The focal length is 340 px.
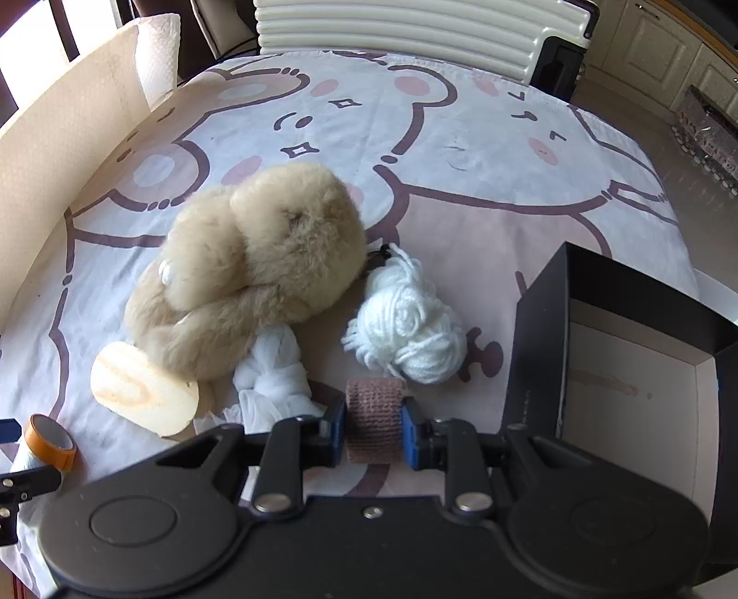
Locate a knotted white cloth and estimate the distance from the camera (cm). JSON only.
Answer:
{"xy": [272, 373], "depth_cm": 16.1}

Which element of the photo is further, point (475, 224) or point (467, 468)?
point (475, 224)

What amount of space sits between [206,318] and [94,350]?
5.51 inches

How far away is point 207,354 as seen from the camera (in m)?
0.158

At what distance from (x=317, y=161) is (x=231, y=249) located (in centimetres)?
16.5

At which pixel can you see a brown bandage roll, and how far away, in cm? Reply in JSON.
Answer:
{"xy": [373, 417], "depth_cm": 12.6}

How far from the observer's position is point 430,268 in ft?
0.755

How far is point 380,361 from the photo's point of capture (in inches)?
6.75

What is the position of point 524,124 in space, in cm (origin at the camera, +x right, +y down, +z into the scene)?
(17.5, -23.0, 33.1)

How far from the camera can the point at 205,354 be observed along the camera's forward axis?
15.8 cm

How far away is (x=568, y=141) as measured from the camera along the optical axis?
1.066 ft

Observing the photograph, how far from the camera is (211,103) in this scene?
0.342m

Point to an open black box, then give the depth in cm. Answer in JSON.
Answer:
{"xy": [646, 368], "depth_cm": 19.9}

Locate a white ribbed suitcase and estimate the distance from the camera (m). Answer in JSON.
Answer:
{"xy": [415, 27], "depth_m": 0.341}

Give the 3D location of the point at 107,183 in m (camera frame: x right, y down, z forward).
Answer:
(-0.314, -0.159, 0.285)

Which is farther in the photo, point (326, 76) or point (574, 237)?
point (326, 76)

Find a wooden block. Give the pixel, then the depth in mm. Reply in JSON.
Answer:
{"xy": [142, 390], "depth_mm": 163}

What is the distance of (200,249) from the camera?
14.6 cm

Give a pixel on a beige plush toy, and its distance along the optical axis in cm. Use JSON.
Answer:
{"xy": [249, 276], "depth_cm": 15.6}

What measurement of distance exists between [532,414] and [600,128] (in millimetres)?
441

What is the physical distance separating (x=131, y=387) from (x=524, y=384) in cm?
22.4

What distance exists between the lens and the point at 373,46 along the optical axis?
38.0 cm
